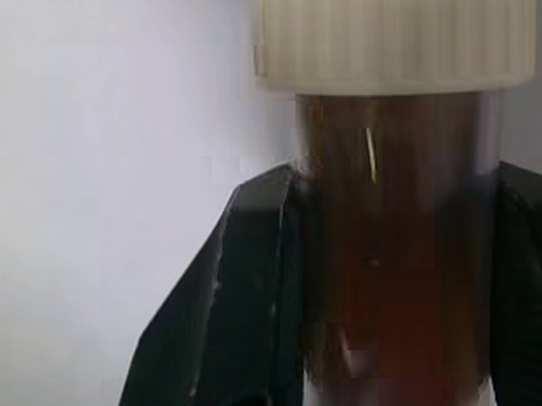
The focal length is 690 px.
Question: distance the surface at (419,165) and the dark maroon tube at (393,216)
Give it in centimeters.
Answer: 0.6 cm

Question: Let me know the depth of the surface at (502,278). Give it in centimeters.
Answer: 8.1 cm

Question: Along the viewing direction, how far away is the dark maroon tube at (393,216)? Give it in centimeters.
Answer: 7.7 cm

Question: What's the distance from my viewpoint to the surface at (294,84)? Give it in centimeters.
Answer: 7.8 cm

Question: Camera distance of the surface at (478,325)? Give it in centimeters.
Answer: 8.3 cm

